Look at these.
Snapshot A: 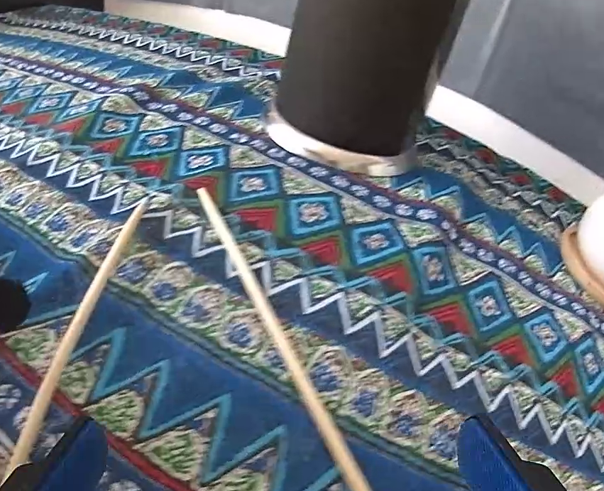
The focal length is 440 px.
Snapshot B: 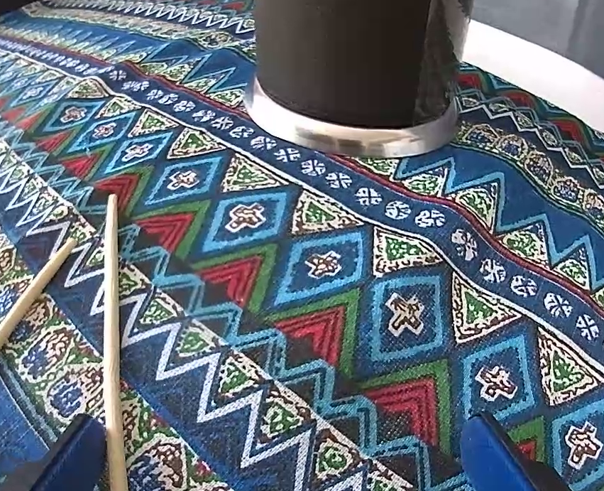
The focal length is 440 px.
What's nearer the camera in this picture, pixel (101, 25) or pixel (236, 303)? pixel (236, 303)
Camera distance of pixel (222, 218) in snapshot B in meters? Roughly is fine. 0.17
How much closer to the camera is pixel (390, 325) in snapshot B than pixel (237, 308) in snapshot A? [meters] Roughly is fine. 0.04
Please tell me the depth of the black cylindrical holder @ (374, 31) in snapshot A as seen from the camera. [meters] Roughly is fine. 0.23
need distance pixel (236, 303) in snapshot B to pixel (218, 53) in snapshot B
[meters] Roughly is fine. 0.20
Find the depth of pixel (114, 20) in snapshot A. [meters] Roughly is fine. 0.45
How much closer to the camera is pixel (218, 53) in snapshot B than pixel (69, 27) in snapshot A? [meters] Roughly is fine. 0.14
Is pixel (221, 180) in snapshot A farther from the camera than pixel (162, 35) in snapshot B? No.
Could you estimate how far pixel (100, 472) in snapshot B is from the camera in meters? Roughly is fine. 0.10
